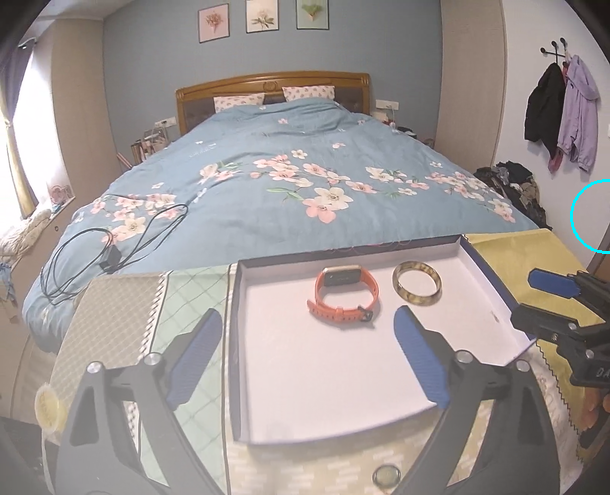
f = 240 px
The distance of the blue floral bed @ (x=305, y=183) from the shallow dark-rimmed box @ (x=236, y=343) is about 46.9 cm.
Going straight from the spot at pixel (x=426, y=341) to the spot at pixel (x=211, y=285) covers 23.5 cm.
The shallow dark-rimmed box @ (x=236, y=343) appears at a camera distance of 17.6 cm.
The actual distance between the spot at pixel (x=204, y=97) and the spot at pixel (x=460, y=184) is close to 206.8 cm.
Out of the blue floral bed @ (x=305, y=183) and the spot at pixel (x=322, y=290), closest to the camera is the spot at pixel (x=322, y=290).
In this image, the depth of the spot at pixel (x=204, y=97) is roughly 164.5 cm.
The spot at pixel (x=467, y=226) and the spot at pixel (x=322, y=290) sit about 45.0 cm from each other.
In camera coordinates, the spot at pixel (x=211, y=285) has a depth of 25.1 cm.
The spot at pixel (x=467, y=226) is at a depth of 47.7 cm.
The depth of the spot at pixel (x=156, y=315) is 21.4 cm.
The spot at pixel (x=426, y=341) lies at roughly 7.6 cm from the camera.
